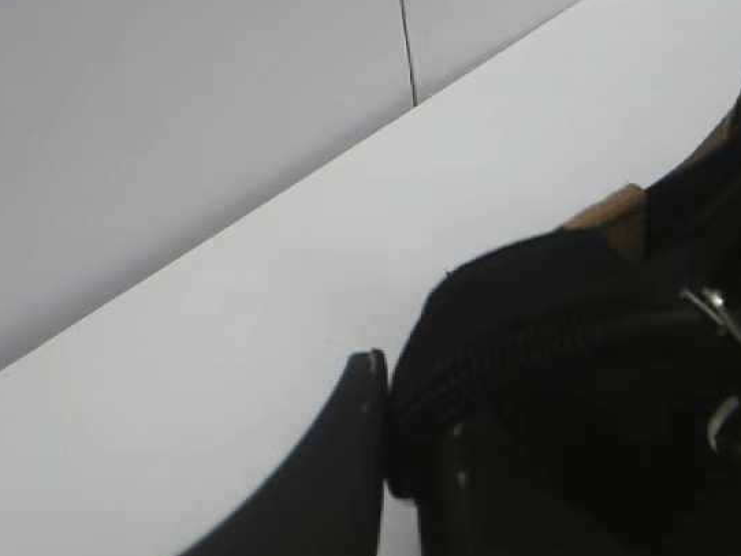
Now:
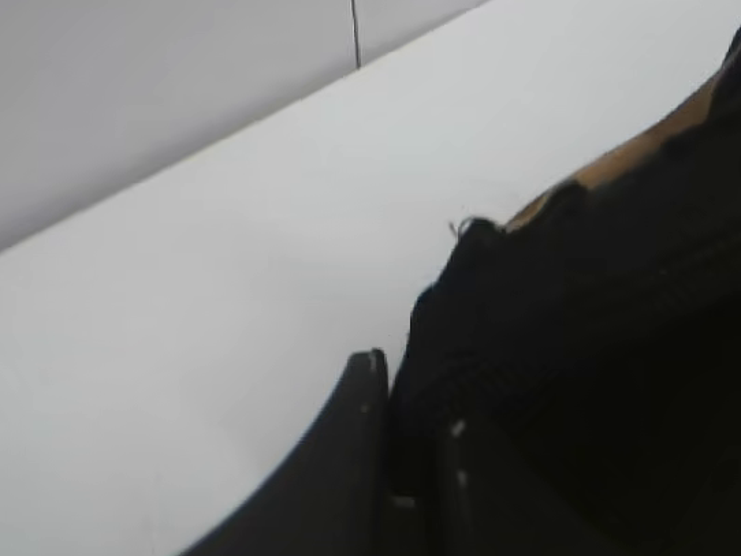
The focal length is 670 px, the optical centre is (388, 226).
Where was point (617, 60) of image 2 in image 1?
[674, 74]
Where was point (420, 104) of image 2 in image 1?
[477, 134]
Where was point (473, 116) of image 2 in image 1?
[531, 142]
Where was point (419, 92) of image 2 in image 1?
[475, 122]
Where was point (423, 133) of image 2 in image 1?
[482, 162]
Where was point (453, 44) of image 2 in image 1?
[506, 73]
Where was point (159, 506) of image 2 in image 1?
out of view
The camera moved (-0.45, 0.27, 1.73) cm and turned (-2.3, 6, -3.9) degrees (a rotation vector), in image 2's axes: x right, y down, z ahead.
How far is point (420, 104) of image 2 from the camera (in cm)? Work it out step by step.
In image 1: (477, 134)
Lens distortion: small
Without the rotation = (477, 134) rotated by (2.3, -6, 3.9) degrees = (414, 111)
Parallax in y = 111 - 104 = 7 px, too small to triangulate
Depth by eye ≈ 50.4 cm
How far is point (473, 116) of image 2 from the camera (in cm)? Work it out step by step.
In image 1: (531, 142)
Lens distortion: small
Without the rotation = (531, 142) rotated by (2.3, -6, 3.9) degrees = (466, 124)
Parallax in y = 124 - 116 = 8 px, too small to triangulate
Depth by eye ≈ 49.2 cm
